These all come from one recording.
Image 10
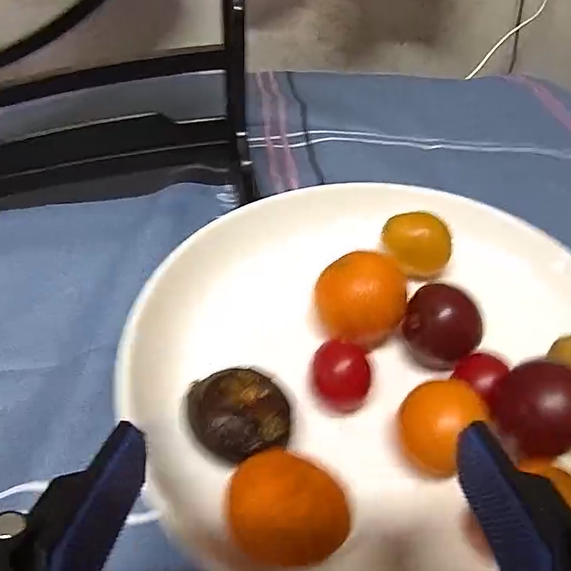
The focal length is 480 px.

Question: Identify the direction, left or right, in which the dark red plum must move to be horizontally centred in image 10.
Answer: Left.

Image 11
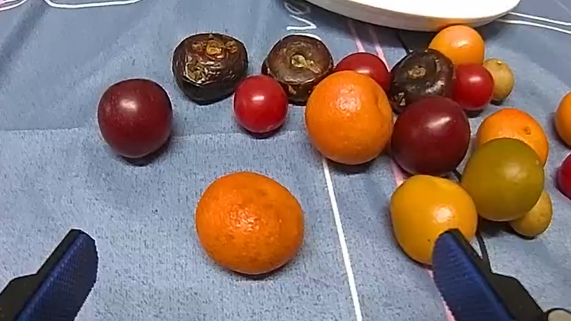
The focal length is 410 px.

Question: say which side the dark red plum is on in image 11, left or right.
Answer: Left.

